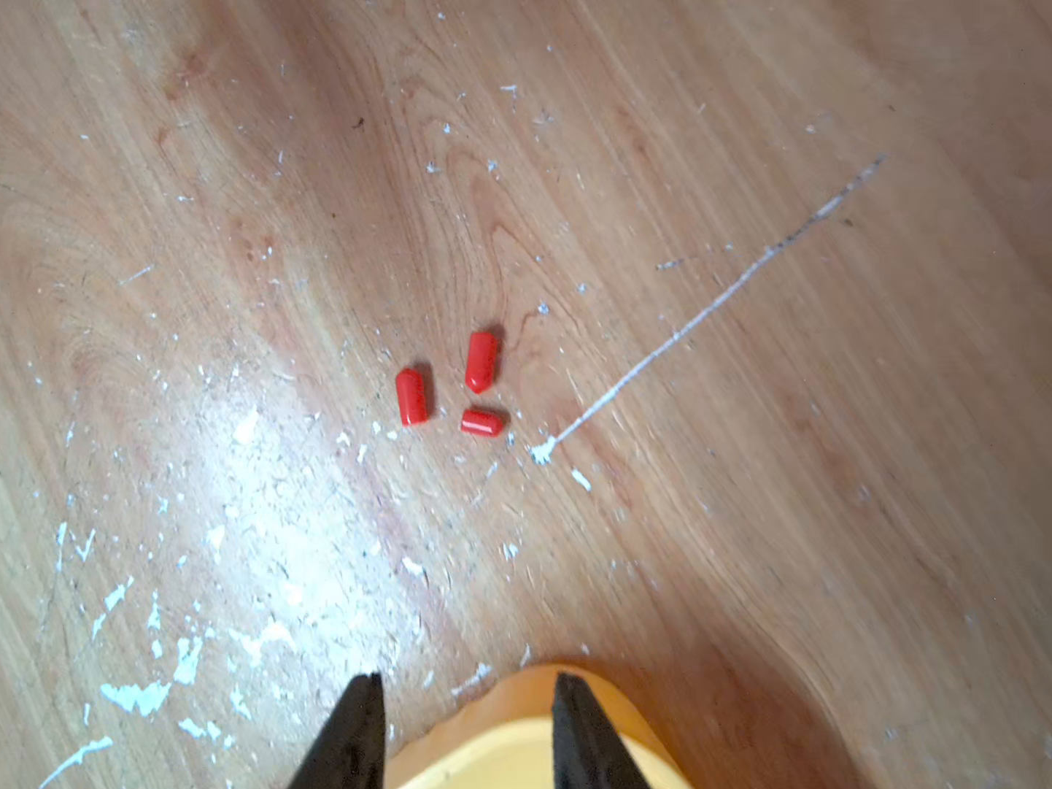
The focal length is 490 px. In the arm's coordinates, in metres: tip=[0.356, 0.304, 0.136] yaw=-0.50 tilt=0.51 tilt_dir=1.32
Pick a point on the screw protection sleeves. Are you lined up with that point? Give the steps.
Screw protection sleeves: at (481, 363)
Spot straight below the gripper: (523, 565)
Offset right in the image ≈ -0.018 m
Offset up in the image ≈ 0.083 m
Image right, in the arm's axes = (cos(yaw), sin(yaw)) = (cos(-0.50), sin(-0.50)) = (0.878, -0.479)
Image up, in the arm's axes = (-sin(yaw), cos(yaw)) = (0.479, 0.878)
Move = offset right × image right + offset up × image up = -0.018 × (0.878, -0.479) + 0.083 × (0.479, 0.878) = (0.024, 0.081) m
Goal = tip + move = (0.356, 0.304) + (0.024, 0.081) = (0.380, 0.385) m
Length of the move = √(0.024² + 0.081²) = 0.084 m
Lined up (within 0.02 m)? 0.084 ≥ 0.02, so no
